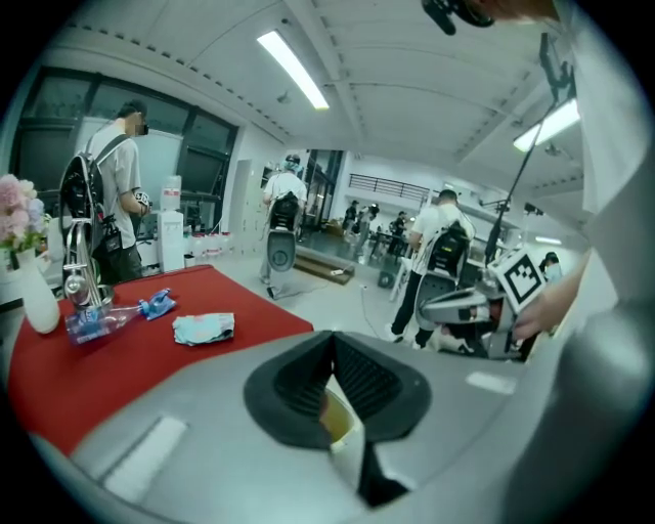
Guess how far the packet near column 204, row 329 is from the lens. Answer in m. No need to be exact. I'd estimate 0.29 metres.
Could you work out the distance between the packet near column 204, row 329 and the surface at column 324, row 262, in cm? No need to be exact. ~284 centimetres
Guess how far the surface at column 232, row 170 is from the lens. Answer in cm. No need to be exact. It's about 237 centimetres away.
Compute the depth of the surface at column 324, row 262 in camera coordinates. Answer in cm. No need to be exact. Around 312 centimetres.
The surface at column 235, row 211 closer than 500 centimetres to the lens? yep
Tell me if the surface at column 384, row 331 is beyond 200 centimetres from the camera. nope
